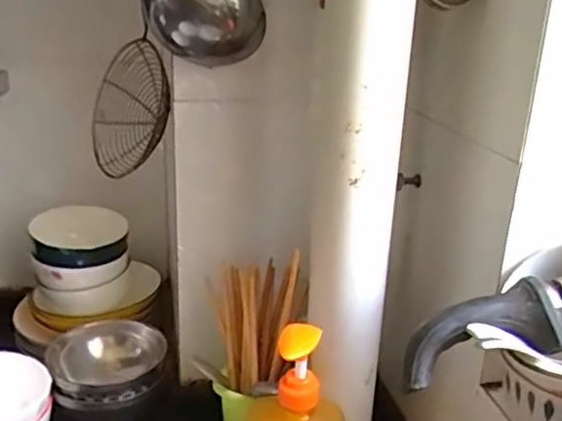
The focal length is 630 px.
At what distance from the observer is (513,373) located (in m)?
0.491

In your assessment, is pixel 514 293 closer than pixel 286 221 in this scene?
Yes

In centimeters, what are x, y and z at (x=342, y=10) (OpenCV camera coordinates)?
(5.3, -17.2, 54.8)

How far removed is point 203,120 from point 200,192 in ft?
0.451

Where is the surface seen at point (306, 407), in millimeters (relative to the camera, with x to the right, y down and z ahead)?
(23, 172, 547)

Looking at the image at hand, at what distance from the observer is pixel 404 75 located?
23.11 inches

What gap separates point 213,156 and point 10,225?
1.406 feet

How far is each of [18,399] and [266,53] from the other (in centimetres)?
53.7

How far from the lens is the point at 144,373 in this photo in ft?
2.512

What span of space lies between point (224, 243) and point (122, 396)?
0.999 feet

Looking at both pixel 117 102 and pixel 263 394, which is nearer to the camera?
pixel 263 394

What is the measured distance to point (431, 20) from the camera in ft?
1.970

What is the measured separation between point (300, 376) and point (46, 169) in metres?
0.743

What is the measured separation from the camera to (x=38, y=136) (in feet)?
3.677

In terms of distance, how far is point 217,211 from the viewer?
96.4 cm

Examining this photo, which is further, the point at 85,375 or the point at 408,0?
the point at 85,375

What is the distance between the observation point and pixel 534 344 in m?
0.479

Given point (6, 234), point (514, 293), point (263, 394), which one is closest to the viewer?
point (514, 293)

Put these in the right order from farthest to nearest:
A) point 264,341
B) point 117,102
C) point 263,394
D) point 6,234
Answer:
point 6,234 → point 117,102 → point 264,341 → point 263,394

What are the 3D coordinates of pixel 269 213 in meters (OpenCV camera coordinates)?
(-0.016, 0.005, 0.907)

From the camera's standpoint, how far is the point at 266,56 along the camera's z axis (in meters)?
0.891

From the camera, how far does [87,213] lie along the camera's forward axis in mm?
944

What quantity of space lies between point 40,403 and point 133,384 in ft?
0.334
